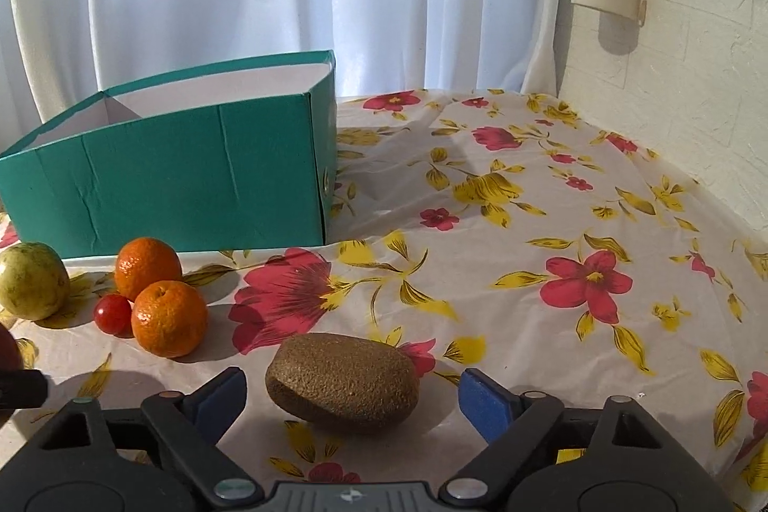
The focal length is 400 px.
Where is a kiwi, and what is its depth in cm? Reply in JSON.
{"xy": [342, 383], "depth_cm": 15.1}
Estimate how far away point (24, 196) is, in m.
0.234
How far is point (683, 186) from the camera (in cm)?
33.8
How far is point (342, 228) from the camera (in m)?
0.286
